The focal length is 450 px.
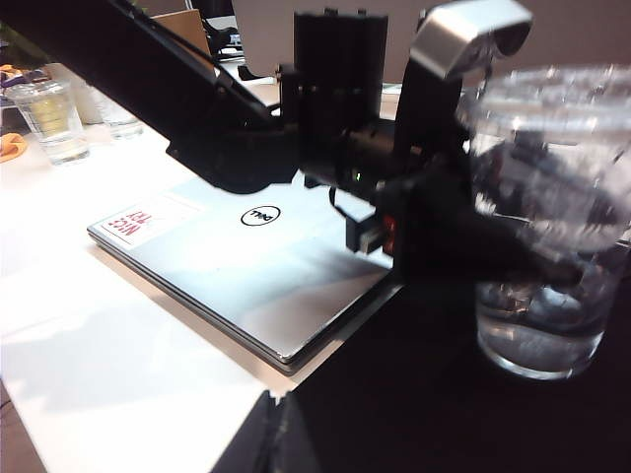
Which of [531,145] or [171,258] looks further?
[171,258]

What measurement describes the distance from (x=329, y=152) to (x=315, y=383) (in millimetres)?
148

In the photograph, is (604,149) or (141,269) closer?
(604,149)

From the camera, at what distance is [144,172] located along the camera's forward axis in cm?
65.7

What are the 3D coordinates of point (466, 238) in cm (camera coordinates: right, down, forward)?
(7.2, 0.2, 22.2)

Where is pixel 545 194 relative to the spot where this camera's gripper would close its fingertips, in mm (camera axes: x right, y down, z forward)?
(103, -54, 93)

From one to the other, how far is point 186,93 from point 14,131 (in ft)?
2.80

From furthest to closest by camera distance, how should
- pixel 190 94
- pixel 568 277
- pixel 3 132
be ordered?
pixel 3 132
pixel 190 94
pixel 568 277

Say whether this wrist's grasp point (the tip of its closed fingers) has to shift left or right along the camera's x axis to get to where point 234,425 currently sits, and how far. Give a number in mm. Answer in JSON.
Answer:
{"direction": "left", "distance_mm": 41}

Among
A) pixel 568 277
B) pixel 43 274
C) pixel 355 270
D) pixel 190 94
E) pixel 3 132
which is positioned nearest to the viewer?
pixel 568 277

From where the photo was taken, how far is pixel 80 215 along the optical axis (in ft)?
1.83

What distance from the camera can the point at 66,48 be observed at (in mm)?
251

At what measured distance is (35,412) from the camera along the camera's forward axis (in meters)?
0.29

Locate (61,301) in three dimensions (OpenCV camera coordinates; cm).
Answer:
(-22.9, 5.8, 39.8)

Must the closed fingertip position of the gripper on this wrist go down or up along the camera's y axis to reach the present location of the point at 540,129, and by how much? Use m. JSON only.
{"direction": "up", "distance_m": 0.079}

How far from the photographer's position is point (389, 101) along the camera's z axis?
79.3cm

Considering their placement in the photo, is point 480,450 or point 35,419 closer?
point 480,450

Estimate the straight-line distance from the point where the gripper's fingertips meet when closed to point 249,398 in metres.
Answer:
0.19

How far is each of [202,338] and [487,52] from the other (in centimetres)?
25.7

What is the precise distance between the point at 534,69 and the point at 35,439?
69.3 centimetres

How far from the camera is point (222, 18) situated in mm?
1724

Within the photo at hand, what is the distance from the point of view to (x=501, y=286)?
0.23 meters

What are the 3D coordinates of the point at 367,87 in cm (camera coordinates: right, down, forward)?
(3.0, -9.5, 28.9)

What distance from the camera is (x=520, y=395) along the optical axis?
0.24m

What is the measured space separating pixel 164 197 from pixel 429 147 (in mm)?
359

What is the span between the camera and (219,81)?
28.3 cm

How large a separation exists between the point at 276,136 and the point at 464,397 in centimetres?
19.5
